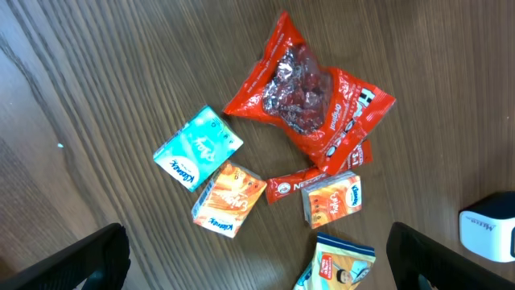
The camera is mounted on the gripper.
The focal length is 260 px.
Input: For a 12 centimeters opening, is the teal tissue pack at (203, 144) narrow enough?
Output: yes
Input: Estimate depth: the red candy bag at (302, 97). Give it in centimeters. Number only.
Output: 26.5
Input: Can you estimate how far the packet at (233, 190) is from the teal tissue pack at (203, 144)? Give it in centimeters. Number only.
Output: 6.0
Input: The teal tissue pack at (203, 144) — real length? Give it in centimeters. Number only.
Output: 7.3
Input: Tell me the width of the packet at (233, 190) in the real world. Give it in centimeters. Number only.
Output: 5.4
